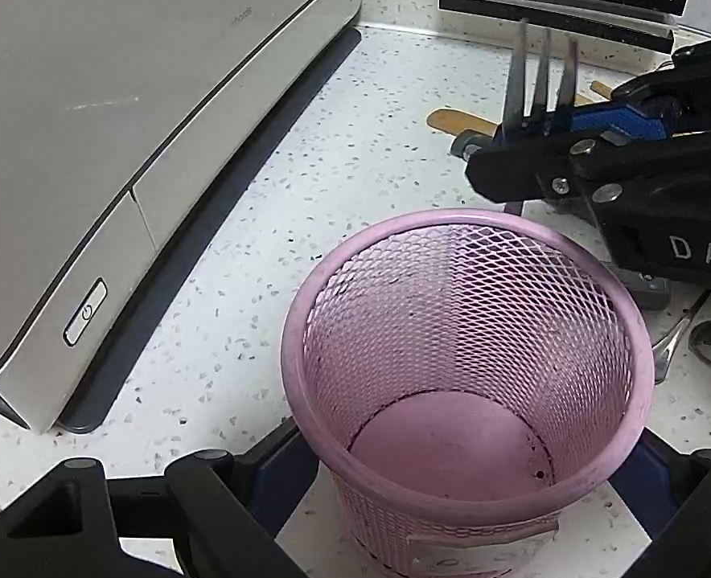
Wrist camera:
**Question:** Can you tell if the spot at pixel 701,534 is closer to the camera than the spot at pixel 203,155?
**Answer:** Yes

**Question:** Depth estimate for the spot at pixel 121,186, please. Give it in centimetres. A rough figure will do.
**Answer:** 23 cm

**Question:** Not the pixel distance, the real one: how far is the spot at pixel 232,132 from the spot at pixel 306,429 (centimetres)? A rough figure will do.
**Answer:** 23 cm

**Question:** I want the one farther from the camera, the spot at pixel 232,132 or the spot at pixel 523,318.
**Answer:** The spot at pixel 232,132

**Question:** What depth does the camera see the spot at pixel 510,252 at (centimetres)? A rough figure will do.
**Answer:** 16 cm

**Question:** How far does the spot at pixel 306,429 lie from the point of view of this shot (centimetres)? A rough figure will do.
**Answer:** 12 cm

